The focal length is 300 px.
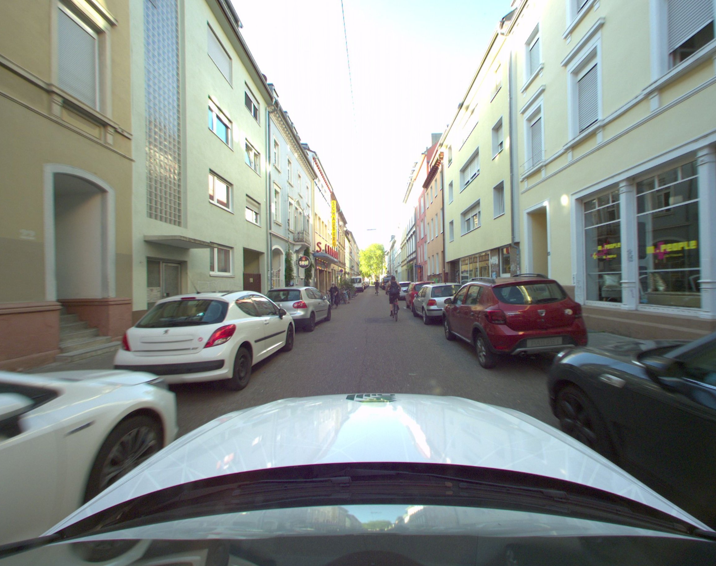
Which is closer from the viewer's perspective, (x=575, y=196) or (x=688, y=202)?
(x=688, y=202)

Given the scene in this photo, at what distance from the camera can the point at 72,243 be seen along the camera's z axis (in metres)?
7.18

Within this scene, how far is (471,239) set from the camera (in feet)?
55.3

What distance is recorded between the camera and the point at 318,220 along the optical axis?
3467 centimetres

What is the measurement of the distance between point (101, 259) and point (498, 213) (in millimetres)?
14257

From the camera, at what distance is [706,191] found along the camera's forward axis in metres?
5.09

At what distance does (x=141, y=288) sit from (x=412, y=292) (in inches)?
436

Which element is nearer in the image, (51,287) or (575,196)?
(51,287)

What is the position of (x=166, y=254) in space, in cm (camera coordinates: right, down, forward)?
(-565, -84, 902)

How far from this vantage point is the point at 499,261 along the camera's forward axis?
13618 millimetres

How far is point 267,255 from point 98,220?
1033 cm

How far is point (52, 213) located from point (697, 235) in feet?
39.3

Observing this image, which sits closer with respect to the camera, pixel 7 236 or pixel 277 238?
pixel 7 236

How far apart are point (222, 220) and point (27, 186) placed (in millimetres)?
6931

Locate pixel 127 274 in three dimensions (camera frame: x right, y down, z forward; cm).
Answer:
(-572, -21, 763)

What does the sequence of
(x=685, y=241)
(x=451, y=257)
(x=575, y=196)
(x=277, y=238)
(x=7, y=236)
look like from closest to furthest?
1. (x=7, y=236)
2. (x=685, y=241)
3. (x=575, y=196)
4. (x=277, y=238)
5. (x=451, y=257)

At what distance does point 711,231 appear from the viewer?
5067mm

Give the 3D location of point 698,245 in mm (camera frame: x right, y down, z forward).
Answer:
(6126, -654, 5186)

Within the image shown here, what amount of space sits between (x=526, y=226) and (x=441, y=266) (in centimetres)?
1325

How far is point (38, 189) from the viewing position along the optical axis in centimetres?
566

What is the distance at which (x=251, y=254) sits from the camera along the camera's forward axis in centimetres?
1745

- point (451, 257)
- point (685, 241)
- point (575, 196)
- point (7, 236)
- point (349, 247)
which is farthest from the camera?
point (349, 247)

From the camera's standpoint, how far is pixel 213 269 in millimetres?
12186
